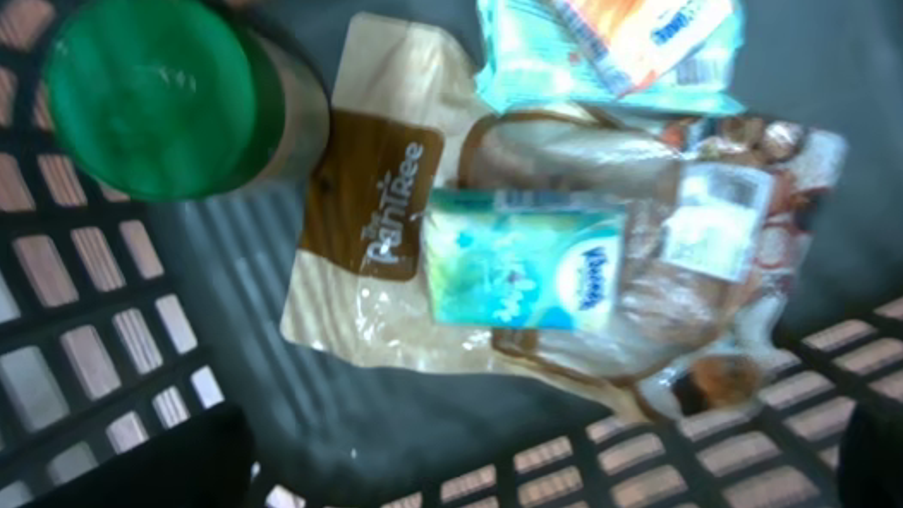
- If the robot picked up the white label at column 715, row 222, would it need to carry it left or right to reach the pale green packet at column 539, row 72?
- left
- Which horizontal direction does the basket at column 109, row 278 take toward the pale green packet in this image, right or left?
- right
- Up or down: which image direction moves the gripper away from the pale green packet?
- down
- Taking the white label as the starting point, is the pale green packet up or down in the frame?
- up
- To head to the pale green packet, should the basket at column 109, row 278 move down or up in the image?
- up
